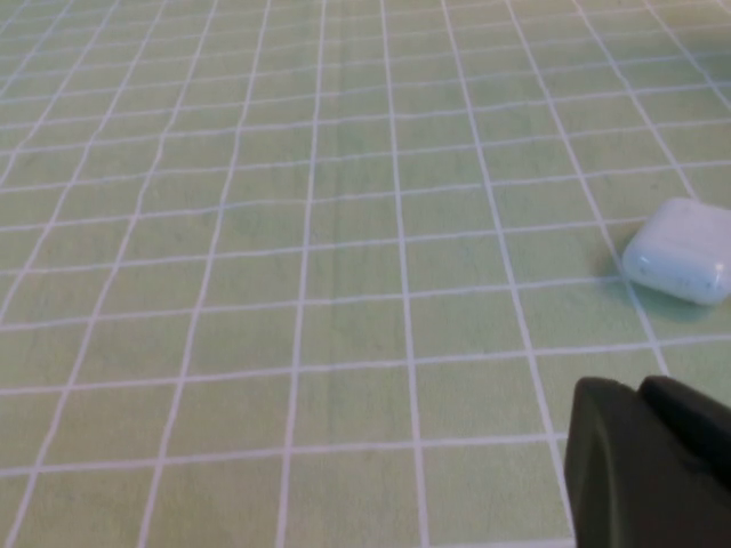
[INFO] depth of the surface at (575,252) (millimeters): 322
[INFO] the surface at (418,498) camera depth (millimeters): 240
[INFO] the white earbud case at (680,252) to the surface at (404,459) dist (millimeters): 142
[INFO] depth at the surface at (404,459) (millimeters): 252
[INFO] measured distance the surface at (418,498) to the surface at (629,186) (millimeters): 204
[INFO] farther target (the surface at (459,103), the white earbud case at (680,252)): surface at (459,103)
